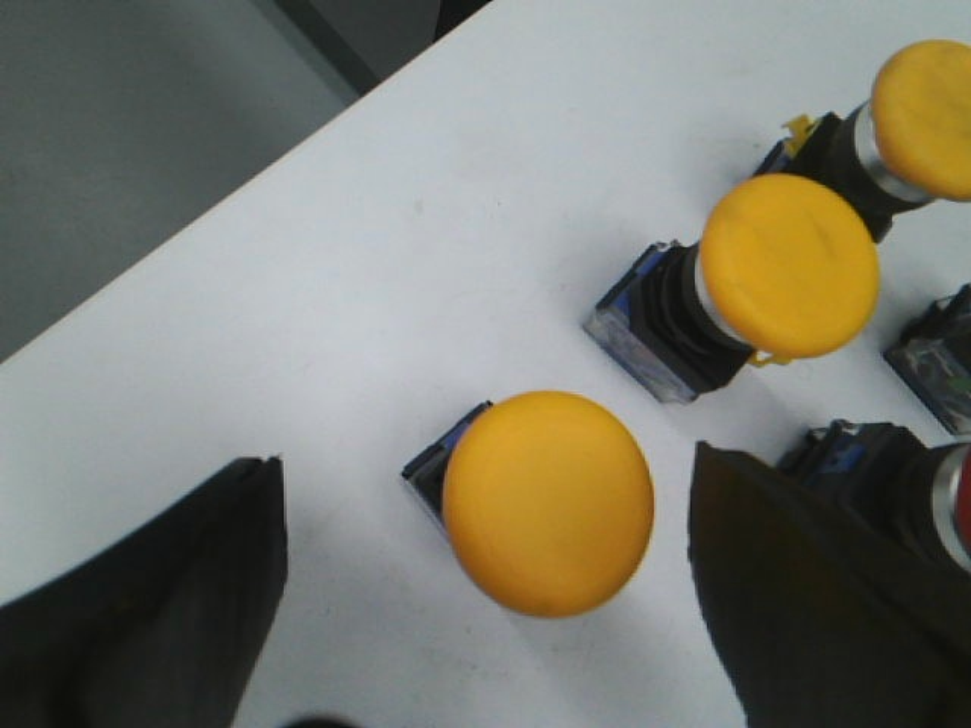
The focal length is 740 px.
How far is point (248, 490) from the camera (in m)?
0.10
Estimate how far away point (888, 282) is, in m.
0.24
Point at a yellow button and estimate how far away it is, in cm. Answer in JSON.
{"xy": [548, 508], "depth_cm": 13.0}
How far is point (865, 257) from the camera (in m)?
0.15
